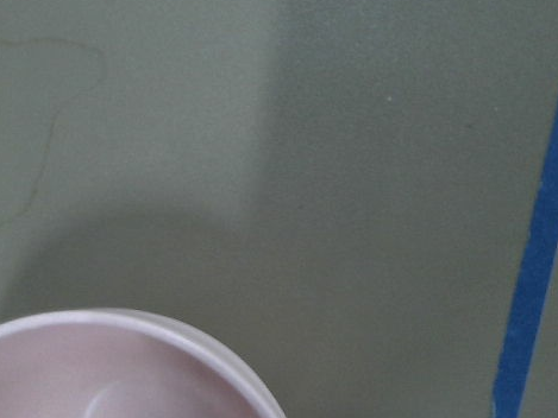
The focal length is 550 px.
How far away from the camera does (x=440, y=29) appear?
18.1 cm

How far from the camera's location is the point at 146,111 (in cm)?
18.8

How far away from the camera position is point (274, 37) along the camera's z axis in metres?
0.184

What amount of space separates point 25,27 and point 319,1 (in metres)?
0.102

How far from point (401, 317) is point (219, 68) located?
105mm

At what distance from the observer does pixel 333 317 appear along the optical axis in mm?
189

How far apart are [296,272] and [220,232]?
1.17 inches

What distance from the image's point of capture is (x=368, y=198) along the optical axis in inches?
7.31

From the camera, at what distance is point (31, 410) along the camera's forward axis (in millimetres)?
172

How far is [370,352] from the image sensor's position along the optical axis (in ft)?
0.618

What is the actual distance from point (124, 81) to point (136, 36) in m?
0.016

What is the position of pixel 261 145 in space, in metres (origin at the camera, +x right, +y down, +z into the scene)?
(-0.006, -0.022, 0.187)

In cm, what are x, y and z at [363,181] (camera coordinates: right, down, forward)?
(2.8, -0.9, 18.5)

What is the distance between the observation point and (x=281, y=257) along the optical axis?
7.42 inches

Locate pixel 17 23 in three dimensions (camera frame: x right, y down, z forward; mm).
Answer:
(-91, -65, 189)

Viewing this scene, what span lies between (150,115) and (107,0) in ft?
0.137

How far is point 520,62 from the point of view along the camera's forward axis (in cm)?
18.0

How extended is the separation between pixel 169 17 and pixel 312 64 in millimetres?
51
